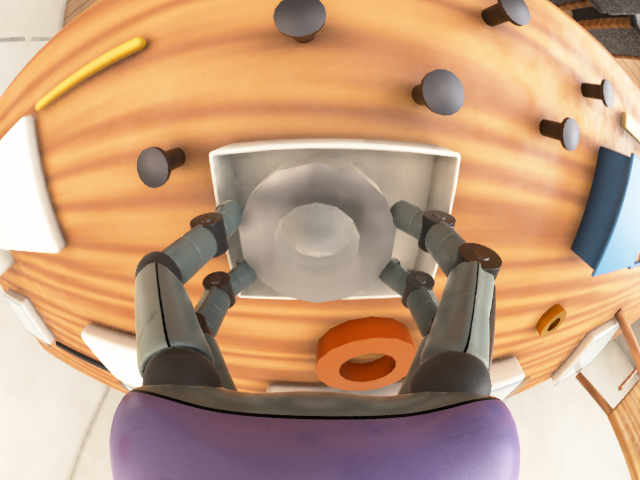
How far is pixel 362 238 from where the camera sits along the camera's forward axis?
12.8cm

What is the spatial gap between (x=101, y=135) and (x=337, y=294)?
24.2cm

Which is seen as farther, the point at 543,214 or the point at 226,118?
the point at 543,214

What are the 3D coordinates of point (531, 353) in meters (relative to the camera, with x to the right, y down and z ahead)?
(0.413, 0.222, 0.314)

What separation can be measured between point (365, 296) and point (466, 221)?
108mm

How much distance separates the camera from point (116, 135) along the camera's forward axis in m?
0.14

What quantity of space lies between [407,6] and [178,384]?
0.711 ft

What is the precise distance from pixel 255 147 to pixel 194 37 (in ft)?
0.35

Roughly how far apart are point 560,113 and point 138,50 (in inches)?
14.27

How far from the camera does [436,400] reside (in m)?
0.03

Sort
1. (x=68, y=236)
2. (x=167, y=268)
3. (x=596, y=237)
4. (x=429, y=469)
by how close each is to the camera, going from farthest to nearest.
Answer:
(x=68, y=236) → (x=596, y=237) → (x=167, y=268) → (x=429, y=469)

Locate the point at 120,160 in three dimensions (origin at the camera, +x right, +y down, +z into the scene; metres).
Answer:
(-0.174, -0.069, 0.156)

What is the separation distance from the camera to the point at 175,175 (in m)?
0.17

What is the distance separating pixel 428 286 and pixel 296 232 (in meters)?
0.11

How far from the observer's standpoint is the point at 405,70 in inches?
5.09

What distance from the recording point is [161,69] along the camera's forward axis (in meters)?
0.12

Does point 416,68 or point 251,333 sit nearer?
point 416,68

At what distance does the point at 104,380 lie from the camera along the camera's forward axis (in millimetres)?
423

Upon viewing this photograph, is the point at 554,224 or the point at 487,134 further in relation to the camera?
the point at 554,224

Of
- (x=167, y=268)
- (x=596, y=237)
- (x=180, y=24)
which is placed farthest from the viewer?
(x=596, y=237)

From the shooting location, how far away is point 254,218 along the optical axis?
0.404ft

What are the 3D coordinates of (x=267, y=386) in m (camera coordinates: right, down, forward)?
(-0.079, 0.220, 0.316)

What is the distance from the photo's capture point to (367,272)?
0.454 ft
